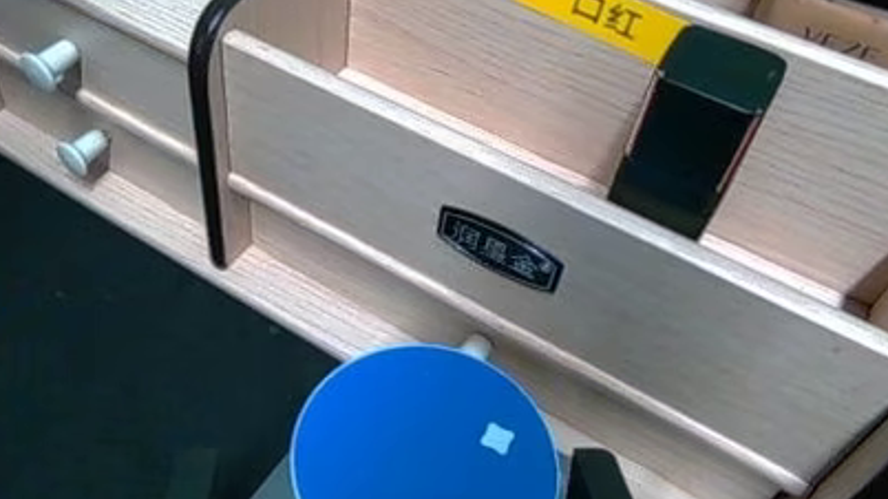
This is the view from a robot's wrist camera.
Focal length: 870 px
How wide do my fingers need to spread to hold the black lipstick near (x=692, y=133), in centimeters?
1.9 centimeters

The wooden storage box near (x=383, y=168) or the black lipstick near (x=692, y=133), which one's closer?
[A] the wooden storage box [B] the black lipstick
[B]

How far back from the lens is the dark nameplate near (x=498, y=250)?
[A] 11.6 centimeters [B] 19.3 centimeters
[B]

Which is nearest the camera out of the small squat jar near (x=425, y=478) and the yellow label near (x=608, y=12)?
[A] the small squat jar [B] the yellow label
[A]

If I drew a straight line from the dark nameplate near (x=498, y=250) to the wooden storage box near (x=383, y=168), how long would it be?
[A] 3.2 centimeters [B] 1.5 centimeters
[A]

